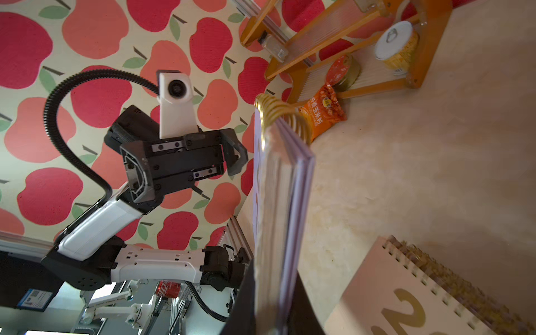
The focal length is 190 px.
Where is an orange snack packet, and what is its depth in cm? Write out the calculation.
Location: (322, 112)
Endpoints: (312, 98), (330, 127)
Size in the image = sqrt((330 - 312)^2 + (127 - 98)^2) = 34 px
Actual size: about 10.1 cm
Distance = focal length * actual size / size in the image = 190 * 10.1 / 34 = 56.4 cm
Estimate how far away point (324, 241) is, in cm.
40.1
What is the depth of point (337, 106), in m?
0.515
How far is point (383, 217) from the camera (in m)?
0.324
